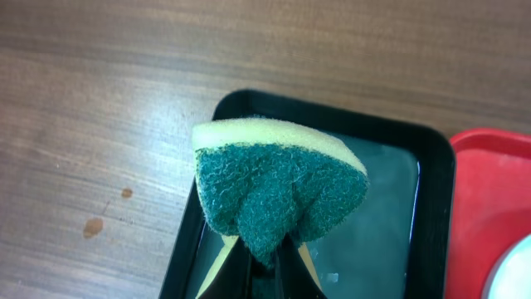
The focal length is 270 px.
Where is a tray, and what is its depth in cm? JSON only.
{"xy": [491, 214], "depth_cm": 22.1}
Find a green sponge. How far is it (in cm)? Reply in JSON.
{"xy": [283, 183], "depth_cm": 7.3}
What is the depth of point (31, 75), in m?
0.284
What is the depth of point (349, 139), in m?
0.243
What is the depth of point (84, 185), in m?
0.251
